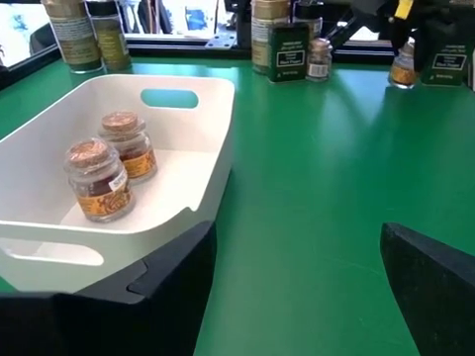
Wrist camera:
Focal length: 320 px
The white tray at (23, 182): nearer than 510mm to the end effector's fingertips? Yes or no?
yes
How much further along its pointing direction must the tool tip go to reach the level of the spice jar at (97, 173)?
4.8in
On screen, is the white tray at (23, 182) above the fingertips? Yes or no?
yes
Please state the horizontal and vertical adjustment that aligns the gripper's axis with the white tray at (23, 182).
7.0in left and 0.8in down
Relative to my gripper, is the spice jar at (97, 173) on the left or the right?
left
